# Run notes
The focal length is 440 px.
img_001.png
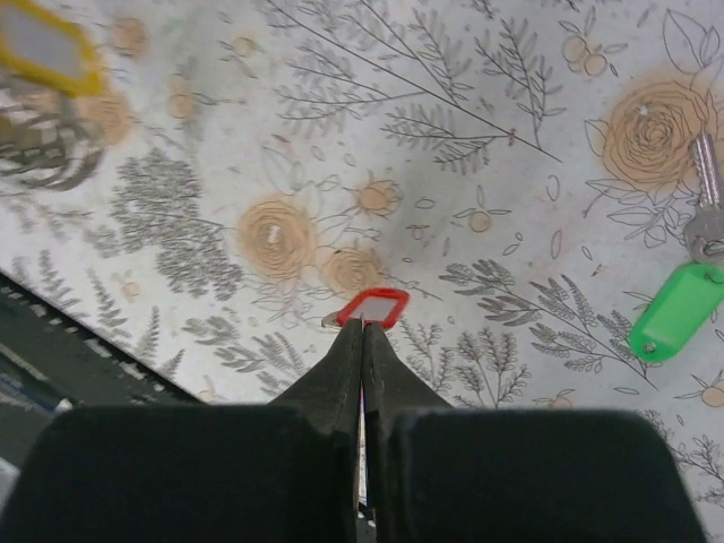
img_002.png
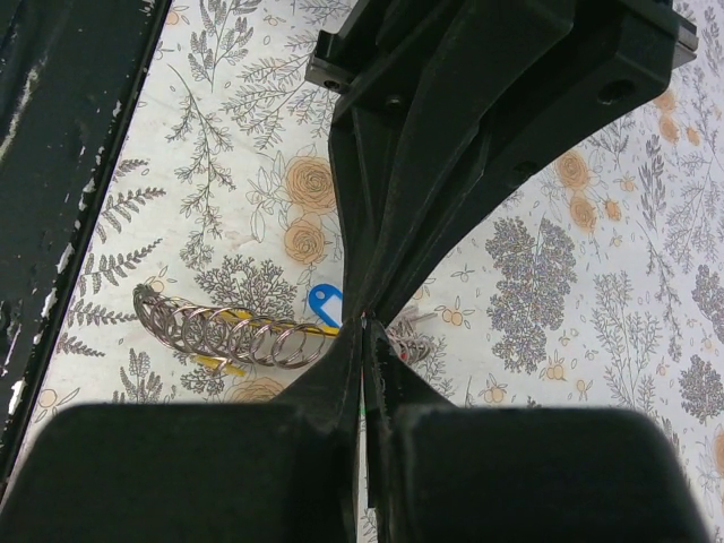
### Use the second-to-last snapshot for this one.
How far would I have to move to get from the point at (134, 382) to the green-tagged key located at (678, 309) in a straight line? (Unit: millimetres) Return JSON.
{"result_mm": 282}

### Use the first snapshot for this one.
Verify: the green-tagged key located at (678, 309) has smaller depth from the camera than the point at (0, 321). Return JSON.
{"result": true}

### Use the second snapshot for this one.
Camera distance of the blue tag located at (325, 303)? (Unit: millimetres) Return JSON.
{"result_mm": 274}

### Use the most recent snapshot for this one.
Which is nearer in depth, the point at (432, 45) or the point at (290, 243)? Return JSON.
{"result": "point at (432, 45)"}

